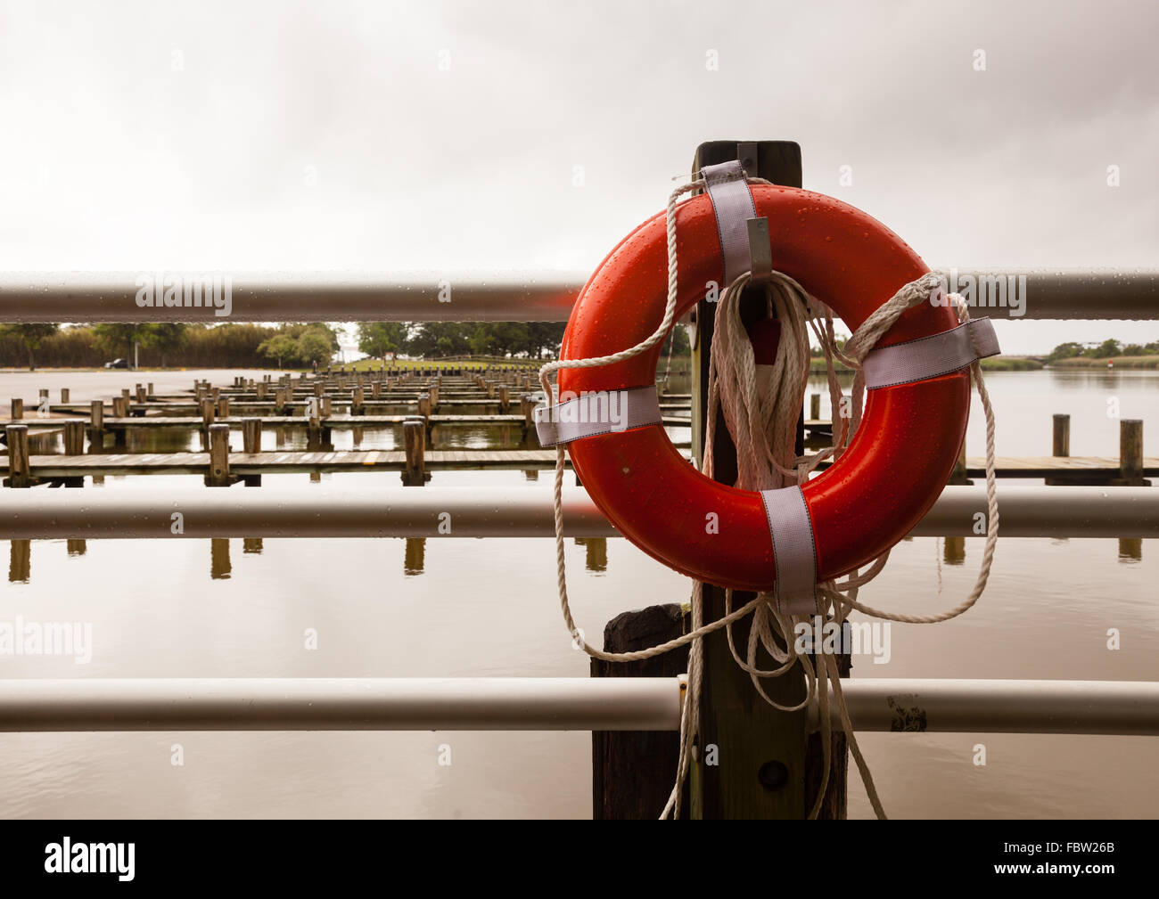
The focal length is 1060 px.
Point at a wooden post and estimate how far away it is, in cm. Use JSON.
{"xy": [729, 693], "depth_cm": 170.1}
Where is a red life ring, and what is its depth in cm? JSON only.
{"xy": [834, 497], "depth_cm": 156.8}
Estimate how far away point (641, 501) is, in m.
1.568
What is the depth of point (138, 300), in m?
1.725
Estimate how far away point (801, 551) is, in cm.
154.1
